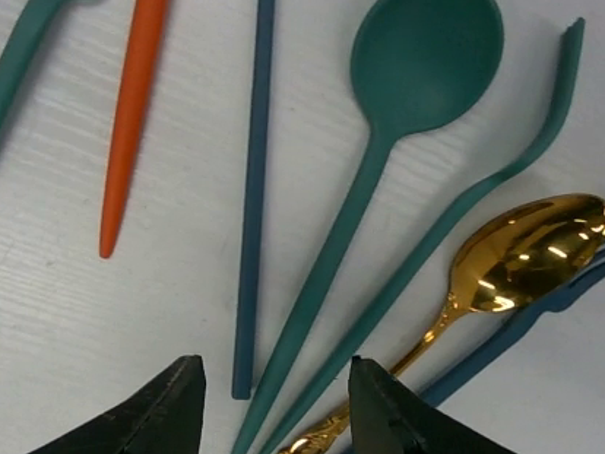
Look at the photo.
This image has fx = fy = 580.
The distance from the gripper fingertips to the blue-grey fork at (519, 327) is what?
9.7 cm in a straight line.
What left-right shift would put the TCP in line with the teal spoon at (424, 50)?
Just about 4.1 cm to the right.
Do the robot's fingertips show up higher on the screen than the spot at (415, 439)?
Yes.
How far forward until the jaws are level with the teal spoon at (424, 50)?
About 7.1 cm, forward only.
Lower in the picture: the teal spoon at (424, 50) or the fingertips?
In the picture, the fingertips appear lower than the teal spoon at (424, 50).
